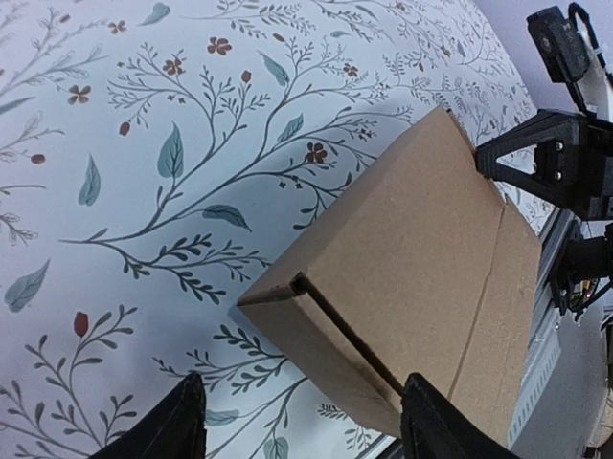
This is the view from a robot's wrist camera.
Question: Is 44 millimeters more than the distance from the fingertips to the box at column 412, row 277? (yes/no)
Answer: No

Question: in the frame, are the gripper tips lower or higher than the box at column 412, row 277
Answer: Lower

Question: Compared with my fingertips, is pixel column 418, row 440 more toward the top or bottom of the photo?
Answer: Bottom

